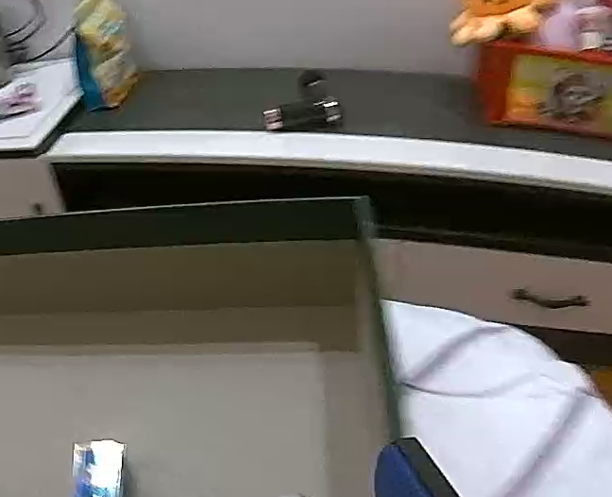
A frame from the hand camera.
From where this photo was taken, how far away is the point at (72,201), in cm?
105.9 centimeters
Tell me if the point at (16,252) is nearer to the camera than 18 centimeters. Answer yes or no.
no
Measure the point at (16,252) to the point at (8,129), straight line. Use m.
0.915 meters
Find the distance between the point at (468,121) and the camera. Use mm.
1020 millimeters
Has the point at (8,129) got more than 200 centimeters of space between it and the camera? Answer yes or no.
no
